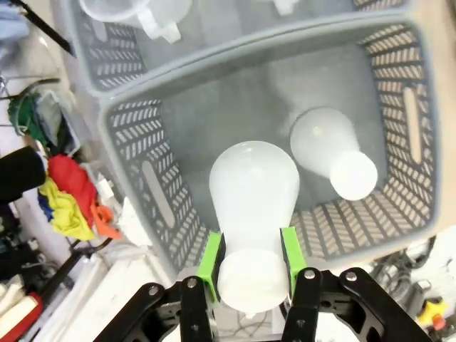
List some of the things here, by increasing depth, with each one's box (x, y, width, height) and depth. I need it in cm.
- clear plastic cup: [209, 141, 90, 173]; 18.2 cm
- gray plastic basket: [63, 0, 344, 97]; 23.7 cm
- clear plastic cup: [290, 108, 88, 93]; 24.3 cm
- gray plastic basket: [99, 15, 340, 261]; 32.8 cm
- green cloth: [8, 93, 41, 53]; 113.1 cm
- red cloth: [48, 155, 49, 72]; 119.6 cm
- yellow cloth: [38, 176, 57, 65]; 120.9 cm

